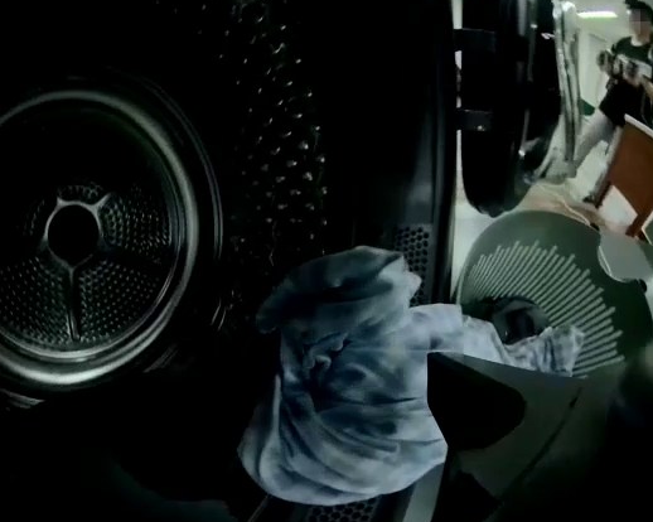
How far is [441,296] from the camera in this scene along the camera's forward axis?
15.4 cm

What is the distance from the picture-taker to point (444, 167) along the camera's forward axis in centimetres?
13.3

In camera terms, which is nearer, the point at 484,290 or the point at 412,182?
the point at 412,182

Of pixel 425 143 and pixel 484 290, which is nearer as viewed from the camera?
pixel 425 143

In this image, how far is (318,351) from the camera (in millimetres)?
107

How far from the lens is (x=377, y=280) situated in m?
0.11

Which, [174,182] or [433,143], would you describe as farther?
[174,182]

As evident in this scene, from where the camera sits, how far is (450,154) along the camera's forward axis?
127mm

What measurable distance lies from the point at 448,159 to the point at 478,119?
0.168 feet

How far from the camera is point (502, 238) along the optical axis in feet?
0.76

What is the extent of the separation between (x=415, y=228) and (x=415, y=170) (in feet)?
0.17

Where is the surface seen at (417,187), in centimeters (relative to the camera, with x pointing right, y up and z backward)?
(7.8, 6.4, -15.0)

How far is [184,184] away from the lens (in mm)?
326

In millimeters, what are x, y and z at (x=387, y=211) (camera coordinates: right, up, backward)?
(57, 47, -170)

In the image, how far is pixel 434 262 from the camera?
154mm

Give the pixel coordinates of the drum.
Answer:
[77, 232]

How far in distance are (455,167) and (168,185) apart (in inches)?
18.43

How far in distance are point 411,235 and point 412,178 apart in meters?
0.05
